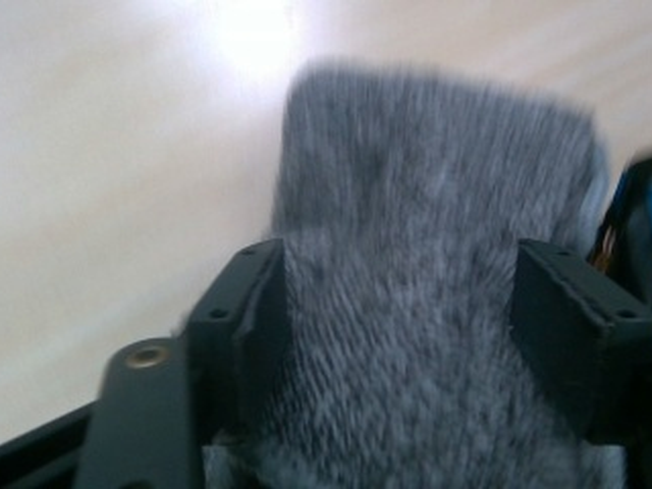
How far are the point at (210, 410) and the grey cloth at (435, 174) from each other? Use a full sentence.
The grey cloth at (435, 174) lies at a distance from the point at (210, 410) of about 7.2cm.
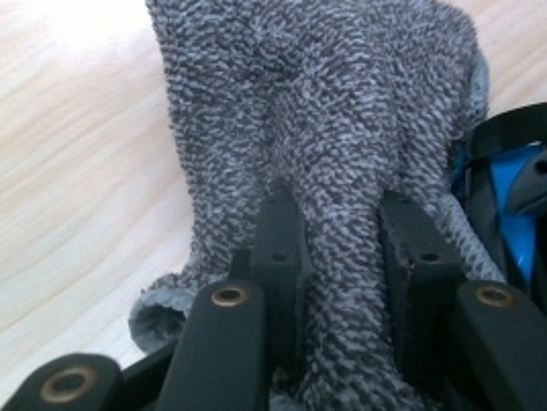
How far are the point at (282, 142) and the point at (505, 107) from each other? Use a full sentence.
The point at (505, 107) lies at a distance from the point at (282, 142) of about 10.0cm.
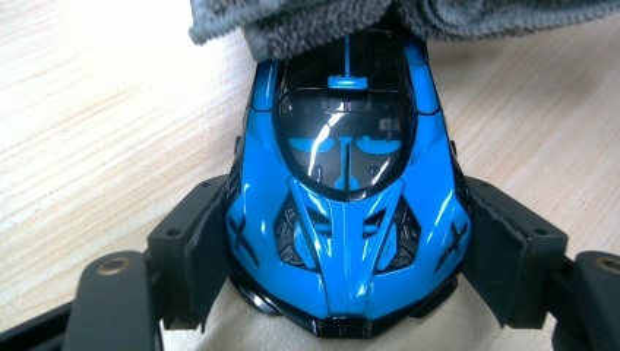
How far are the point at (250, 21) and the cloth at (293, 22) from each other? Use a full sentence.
The cloth at (293, 22) lies at a distance from the point at (250, 21) of about 1.1cm.
